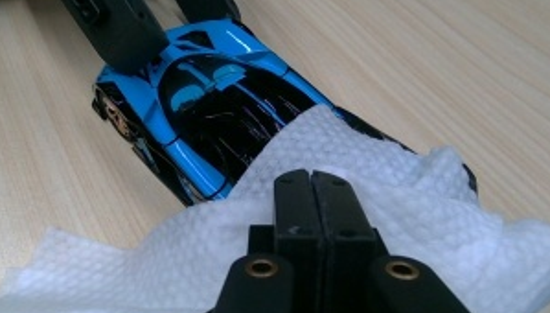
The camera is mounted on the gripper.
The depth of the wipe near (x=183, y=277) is 9.5 cm.
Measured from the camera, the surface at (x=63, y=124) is 16.3 cm away.
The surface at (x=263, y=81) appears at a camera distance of 16.0 cm.
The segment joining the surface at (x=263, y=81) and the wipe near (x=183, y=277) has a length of 8.9 cm.
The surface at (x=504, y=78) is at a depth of 22.0 cm.
